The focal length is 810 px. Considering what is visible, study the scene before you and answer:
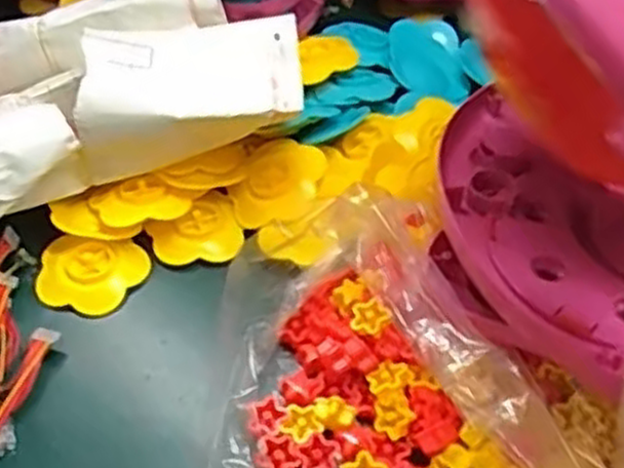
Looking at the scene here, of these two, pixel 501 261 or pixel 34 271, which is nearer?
pixel 501 261

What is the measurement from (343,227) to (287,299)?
2.36 inches

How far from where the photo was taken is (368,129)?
64.6 cm

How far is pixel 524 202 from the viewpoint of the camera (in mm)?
522

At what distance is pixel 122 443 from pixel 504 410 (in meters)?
0.233

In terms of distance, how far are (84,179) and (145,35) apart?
4.62 inches

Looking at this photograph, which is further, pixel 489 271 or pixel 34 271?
pixel 34 271

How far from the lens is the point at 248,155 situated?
25.53 inches

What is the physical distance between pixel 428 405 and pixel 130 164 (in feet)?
0.909

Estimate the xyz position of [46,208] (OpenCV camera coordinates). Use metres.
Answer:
(-0.198, -0.019, 0.595)

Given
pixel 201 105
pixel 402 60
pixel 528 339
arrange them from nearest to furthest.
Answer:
pixel 528 339, pixel 201 105, pixel 402 60

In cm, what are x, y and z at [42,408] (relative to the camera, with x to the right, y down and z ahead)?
(-17.7, 11.5, 52.2)

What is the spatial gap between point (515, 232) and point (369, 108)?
21.0cm

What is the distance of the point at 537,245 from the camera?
49.8 centimetres

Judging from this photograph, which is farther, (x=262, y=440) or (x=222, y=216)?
(x=222, y=216)

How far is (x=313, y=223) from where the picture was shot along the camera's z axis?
1.696ft

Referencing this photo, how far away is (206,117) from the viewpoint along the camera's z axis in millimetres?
554

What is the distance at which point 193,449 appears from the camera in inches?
19.31

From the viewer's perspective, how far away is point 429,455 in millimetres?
478

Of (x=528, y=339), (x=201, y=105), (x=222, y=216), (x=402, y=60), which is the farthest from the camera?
(x=402, y=60)

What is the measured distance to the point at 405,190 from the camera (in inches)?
22.69

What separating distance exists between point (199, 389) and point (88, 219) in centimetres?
16.6

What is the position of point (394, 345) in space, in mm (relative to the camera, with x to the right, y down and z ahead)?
(52, 71, 514)
